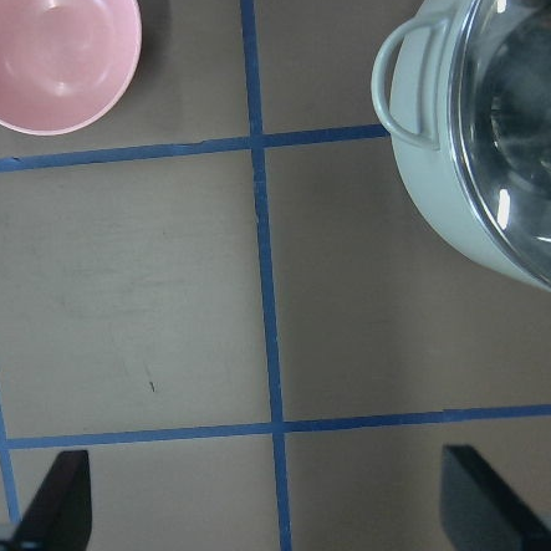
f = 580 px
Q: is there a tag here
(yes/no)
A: No
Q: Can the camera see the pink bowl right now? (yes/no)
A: Yes
